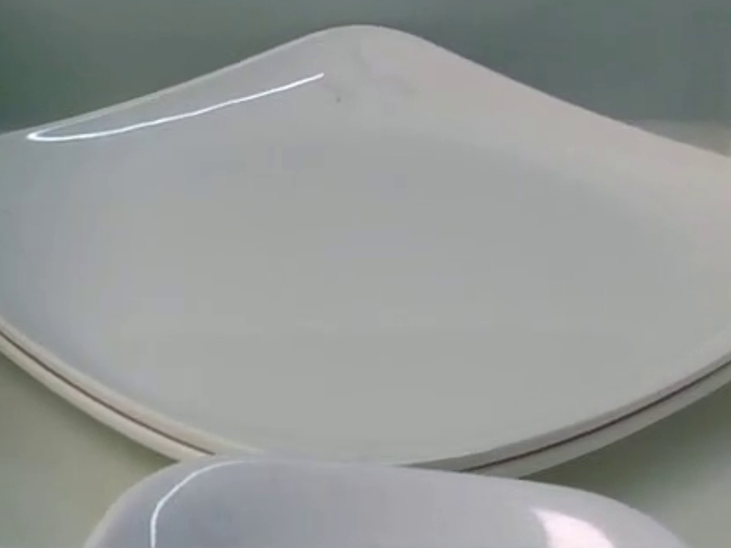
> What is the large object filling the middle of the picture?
A white plate.
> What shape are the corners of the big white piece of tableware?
The visible top corner is rounded.
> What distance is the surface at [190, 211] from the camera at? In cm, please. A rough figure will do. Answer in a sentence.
Relative to the camera, the surface at [190, 211] sits at a depth of 51 centimetres.
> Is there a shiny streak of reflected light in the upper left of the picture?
Yes, there is.
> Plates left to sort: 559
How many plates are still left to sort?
There are 559 plates left to sort.
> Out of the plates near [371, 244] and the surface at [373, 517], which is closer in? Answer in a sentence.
When the plates near [371, 244] and the surface at [373, 517] are compared by distance to the camera, the closer is the surface at [373, 517].
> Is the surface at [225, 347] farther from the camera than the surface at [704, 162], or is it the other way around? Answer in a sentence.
Out of the surface at [225, 347] and the surface at [704, 162], the one further from the camera is the surface at [704, 162].
